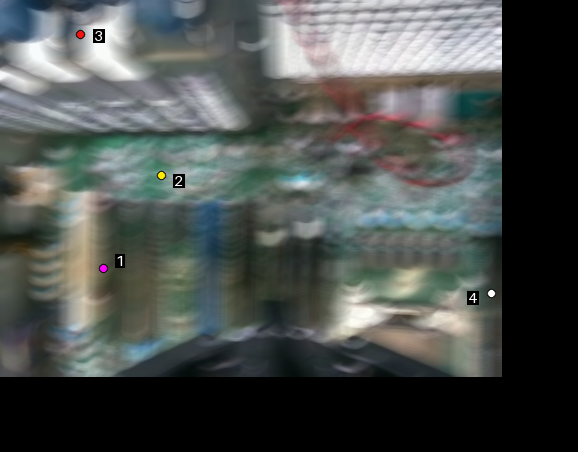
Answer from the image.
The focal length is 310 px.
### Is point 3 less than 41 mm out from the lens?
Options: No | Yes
No

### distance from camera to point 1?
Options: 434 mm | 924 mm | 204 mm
204 mm

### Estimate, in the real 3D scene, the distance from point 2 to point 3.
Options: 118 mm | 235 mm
118 mm

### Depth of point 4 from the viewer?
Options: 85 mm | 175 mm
175 mm

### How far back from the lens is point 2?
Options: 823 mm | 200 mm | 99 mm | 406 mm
200 mm

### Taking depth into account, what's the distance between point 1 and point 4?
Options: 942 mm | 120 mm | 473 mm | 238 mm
238 mm

